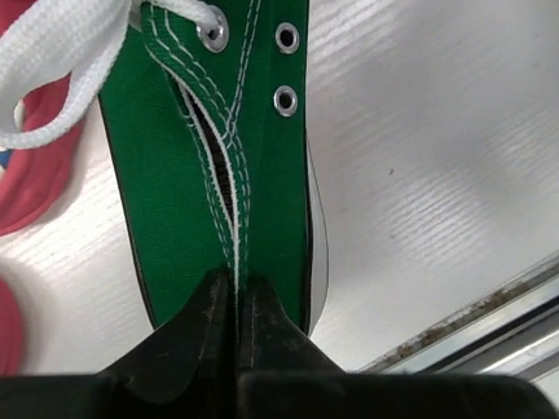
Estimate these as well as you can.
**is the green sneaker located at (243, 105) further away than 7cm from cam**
yes

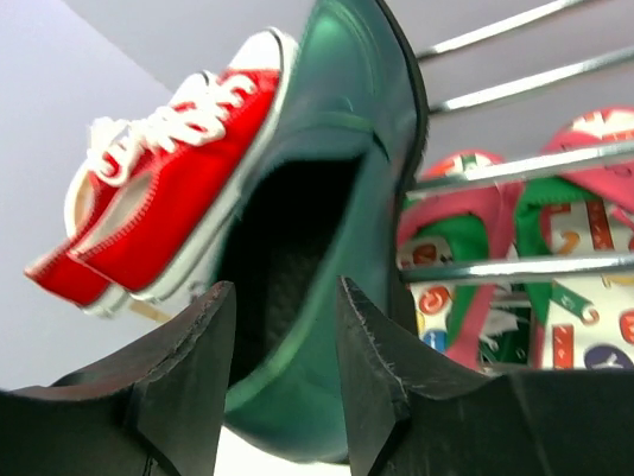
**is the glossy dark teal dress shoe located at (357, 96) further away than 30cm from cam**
no

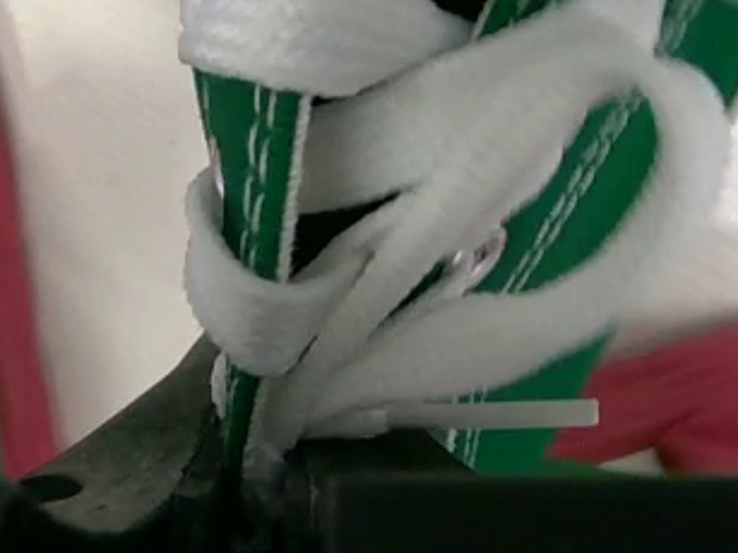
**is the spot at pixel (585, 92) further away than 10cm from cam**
no

